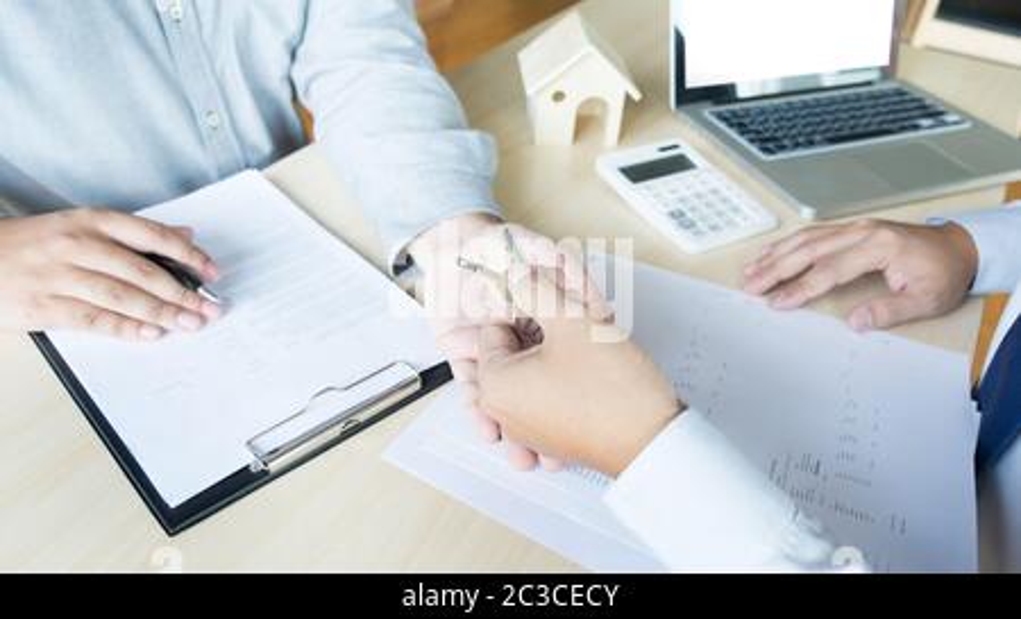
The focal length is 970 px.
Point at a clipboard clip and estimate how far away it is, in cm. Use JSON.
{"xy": [332, 418], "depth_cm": 57.6}
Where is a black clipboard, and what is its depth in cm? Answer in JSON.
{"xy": [268, 456], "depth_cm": 55.1}
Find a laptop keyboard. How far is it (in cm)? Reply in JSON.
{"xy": [833, 119], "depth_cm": 86.6}
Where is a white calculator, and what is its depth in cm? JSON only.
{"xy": [684, 196], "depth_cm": 77.8}
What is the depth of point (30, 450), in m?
0.570
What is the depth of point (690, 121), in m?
0.882
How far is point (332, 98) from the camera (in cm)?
82.5
